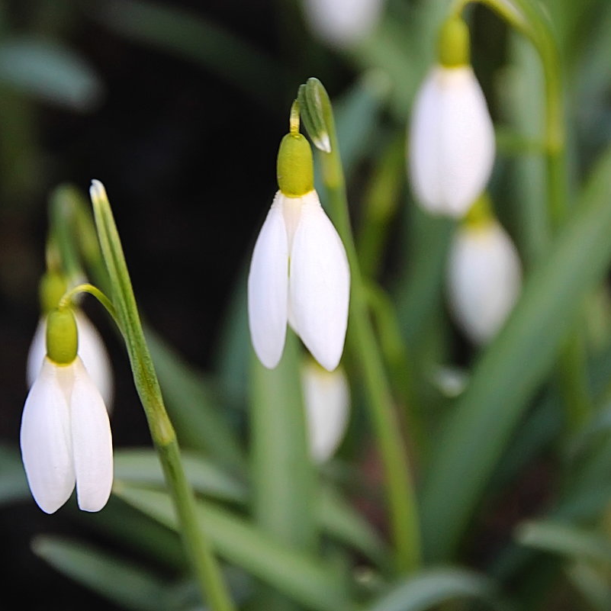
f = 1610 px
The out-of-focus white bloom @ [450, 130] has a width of 1.1 cm.
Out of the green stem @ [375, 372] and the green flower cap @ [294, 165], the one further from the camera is the green stem.
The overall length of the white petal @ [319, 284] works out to 2.0 cm.
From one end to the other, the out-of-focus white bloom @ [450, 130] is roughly 2.5 cm.
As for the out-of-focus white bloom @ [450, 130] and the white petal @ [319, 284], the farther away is the out-of-focus white bloom.
